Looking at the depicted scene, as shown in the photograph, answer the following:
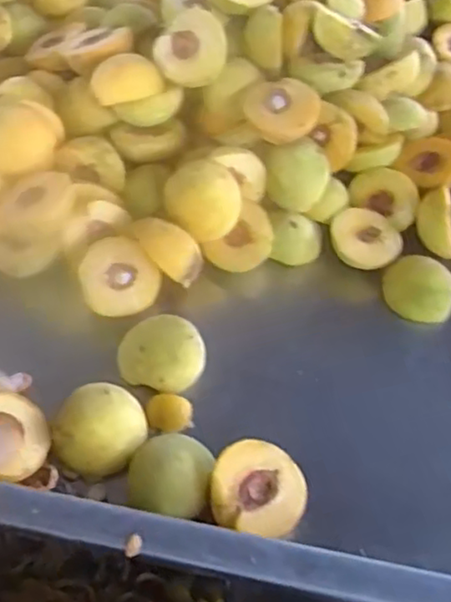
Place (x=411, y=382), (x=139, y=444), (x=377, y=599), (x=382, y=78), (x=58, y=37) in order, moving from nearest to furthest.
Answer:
(x=377, y=599)
(x=139, y=444)
(x=411, y=382)
(x=382, y=78)
(x=58, y=37)

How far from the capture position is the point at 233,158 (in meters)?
0.53

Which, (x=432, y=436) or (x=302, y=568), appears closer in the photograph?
(x=302, y=568)

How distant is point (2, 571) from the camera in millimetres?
636

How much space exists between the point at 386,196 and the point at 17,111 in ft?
1.04

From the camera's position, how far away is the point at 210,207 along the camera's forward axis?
505 mm

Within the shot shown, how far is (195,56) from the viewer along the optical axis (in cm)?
53.5

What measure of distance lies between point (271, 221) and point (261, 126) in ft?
0.27

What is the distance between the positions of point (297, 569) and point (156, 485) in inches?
3.83

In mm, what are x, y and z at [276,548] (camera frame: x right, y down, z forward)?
(28, 136, 366)

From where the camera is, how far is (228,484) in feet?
1.32

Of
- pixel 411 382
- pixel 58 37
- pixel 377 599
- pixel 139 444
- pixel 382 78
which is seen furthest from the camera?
pixel 58 37

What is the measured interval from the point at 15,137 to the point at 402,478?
1.290ft

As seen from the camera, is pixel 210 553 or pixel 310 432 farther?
pixel 310 432

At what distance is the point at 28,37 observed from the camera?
64.6cm

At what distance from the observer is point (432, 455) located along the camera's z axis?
462 mm

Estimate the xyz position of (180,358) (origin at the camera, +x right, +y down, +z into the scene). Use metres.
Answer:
(-0.031, 0.040, 0.462)

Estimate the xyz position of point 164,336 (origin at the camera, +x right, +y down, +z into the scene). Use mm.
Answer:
(-44, 25, 470)

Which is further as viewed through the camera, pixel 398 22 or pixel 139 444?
pixel 398 22

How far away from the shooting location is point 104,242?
1.650 ft

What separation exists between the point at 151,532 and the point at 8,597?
13.08 inches

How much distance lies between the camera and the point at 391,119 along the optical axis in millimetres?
576

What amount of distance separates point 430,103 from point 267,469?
1.256 ft
